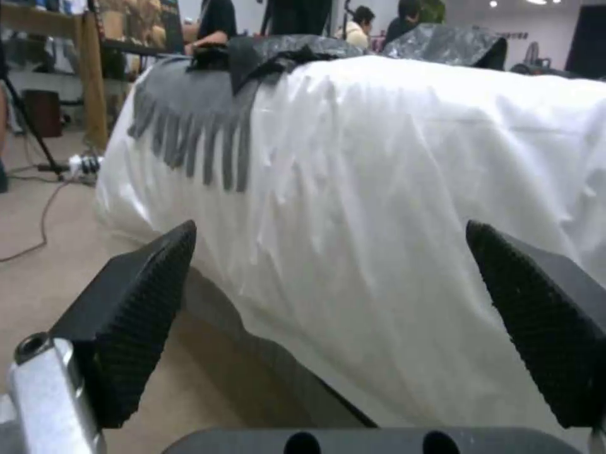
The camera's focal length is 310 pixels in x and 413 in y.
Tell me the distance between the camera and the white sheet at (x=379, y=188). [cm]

About 31.9 centimetres.

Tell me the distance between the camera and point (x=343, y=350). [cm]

About 36.2 centimetres.

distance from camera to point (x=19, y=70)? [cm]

About 245.8 centimetres.

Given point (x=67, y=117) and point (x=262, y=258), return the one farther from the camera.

Point (x=67, y=117).

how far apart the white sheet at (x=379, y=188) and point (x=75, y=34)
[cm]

About 306.3 centimetres.

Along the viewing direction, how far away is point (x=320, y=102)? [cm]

About 37.1 centimetres.

